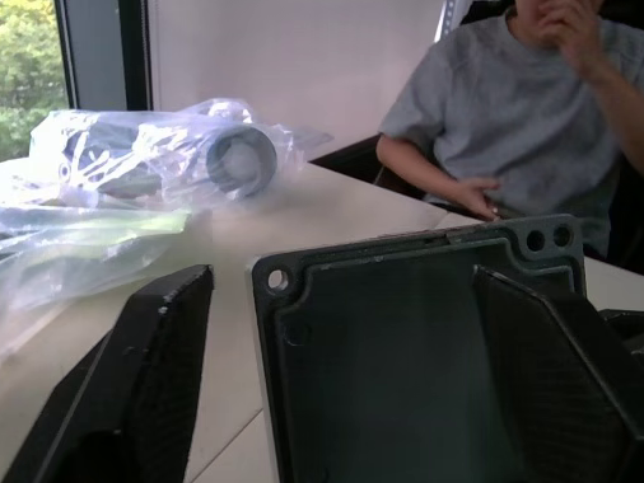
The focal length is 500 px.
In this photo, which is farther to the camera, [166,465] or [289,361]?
[289,361]

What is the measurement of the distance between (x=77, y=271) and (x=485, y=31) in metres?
0.81

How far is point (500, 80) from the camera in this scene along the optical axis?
0.89 metres

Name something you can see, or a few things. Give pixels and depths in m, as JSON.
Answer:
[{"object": "person", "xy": [536, 78], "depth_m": 0.884}]

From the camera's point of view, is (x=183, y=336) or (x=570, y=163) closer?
(x=183, y=336)

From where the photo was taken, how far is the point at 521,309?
85mm

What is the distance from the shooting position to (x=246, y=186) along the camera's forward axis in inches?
22.05

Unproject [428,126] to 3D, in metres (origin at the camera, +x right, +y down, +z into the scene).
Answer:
(0.194, -0.212, 0.931)

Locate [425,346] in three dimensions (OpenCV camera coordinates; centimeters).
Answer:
(2.3, 2.3, 11.2)

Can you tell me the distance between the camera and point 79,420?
0.06 metres

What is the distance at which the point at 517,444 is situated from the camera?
0.09 metres

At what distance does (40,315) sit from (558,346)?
0.44m

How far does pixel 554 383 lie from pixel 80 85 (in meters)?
0.76

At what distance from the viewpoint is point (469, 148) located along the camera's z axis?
0.92 m

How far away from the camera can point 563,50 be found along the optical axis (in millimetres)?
845

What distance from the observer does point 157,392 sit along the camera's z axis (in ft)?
0.21

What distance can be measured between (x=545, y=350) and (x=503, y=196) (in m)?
0.89

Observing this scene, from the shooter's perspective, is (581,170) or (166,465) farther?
(581,170)
